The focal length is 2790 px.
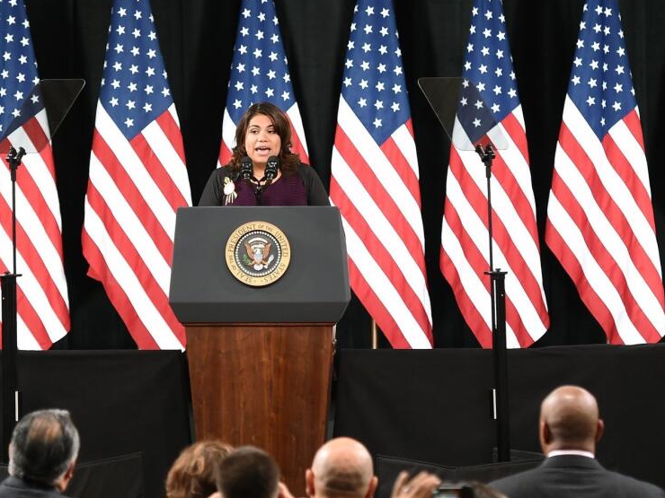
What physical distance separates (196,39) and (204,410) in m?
6.64

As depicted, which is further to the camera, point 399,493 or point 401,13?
point 401,13

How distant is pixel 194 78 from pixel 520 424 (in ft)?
14.8

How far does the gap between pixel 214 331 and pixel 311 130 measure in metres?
6.40

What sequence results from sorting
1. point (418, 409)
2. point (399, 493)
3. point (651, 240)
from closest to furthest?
point (399, 493), point (418, 409), point (651, 240)

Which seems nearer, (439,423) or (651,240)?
(439,423)

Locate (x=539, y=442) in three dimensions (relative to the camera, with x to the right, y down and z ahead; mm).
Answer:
(1024, 960, 13834)

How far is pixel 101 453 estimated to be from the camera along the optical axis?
1360 centimetres

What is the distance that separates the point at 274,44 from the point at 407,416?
3619 millimetres

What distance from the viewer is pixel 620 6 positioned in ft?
57.1

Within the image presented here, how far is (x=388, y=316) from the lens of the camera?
618 inches

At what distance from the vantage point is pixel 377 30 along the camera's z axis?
16.4 m

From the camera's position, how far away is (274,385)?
1092 centimetres

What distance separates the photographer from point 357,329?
56.6ft

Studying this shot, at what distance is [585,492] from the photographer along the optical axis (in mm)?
7584

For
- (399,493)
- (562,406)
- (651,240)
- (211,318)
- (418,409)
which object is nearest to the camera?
(399,493)

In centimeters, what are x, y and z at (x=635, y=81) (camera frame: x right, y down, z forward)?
(189, -105, 1739)

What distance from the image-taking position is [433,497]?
593 centimetres

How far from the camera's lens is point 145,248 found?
1588 cm

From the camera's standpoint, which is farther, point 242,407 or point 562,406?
point 242,407

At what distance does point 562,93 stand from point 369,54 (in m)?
1.66

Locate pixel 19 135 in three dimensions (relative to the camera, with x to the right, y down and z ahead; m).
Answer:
(-1.51, -0.55, 13.40)

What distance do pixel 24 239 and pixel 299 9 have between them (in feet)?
8.46
